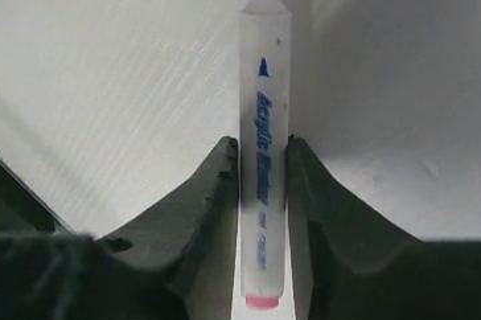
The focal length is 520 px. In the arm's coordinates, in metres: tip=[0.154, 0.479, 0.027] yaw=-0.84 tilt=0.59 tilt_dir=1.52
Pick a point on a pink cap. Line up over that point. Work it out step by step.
Pink cap: at (254, 302)
Spot straight below the gripper: (264, 149)
Gap right in the picture ≈ 0.005 m
Gap up in the picture ≈ -0.044 m
Picture right, in the arm's axes = (cos(yaw), sin(yaw)) = (cos(-0.84), sin(-0.84)) = (0.667, -0.745)
Picture up, in the arm's axes = (-sin(yaw), cos(yaw)) = (0.745, 0.667)
Move = gap right * picture right + gap up * picture up = 0.005 * (0.667, -0.745) + (-0.044) * (0.745, 0.667) = (-0.029, -0.033) m
Target = tip + move = (0.154, 0.479) + (-0.029, -0.033) = (0.125, 0.446) m
Distance to move = sqrt((-0.029)^2 + (-0.033)^2) = 0.044 m
Lined up before the move (within 0.02 m)? 0.044 >= 0.02, so no
